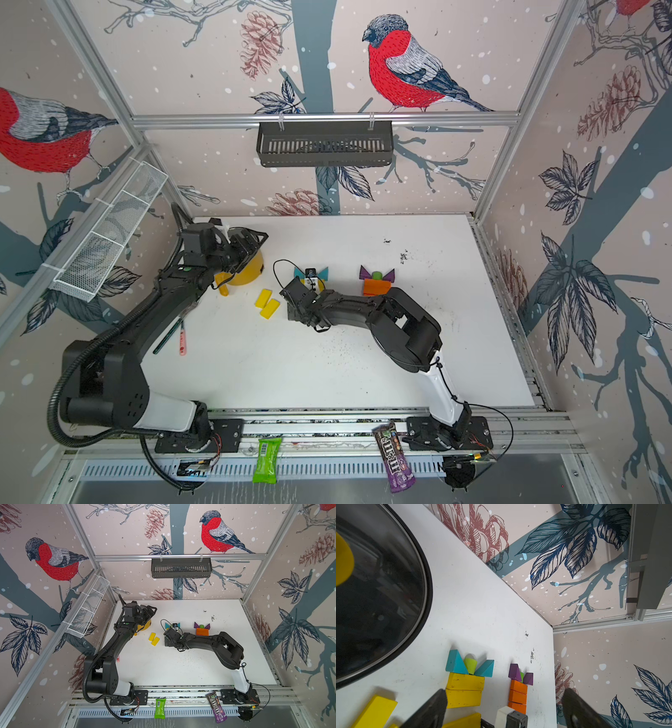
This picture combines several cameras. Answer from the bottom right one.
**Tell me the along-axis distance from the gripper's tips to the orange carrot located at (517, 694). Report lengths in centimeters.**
approx. 21.8 cm

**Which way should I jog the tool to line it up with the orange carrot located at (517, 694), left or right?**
right

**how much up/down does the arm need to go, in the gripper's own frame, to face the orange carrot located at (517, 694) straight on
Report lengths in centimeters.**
down 31.3 cm

